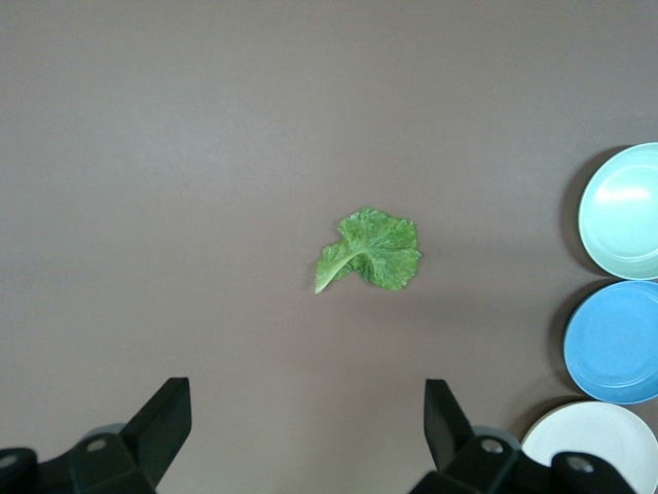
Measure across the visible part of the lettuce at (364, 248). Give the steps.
Real size ~ 14.3 cm
Opposite edges: (322, 250), (418, 247)
Size in pixels = sqrt((418 - 322)**2 + (250 - 247)**2) = 96 px
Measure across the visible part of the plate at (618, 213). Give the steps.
Real size ~ 17.8 cm
Opposite edges: (618, 153), (618, 276)
Size in pixels = 276 - 153 = 123 px
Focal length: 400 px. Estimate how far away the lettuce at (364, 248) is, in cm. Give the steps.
Depth = focal length * real size / size in pixels = 400 * 14.3 / 96 = 59.6 cm
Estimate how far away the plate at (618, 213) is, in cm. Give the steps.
Depth = focal length * real size / size in pixels = 400 * 17.8 / 123 = 57.9 cm
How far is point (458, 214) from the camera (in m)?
0.60
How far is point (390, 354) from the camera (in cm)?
63.3
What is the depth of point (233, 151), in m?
0.59
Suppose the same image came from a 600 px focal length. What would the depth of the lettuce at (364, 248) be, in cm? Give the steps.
Depth = focal length * real size / size in pixels = 600 * 14.3 / 96 = 89.4 cm
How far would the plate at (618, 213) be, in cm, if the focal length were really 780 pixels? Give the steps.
Depth = focal length * real size / size in pixels = 780 * 17.8 / 123 = 112.9 cm
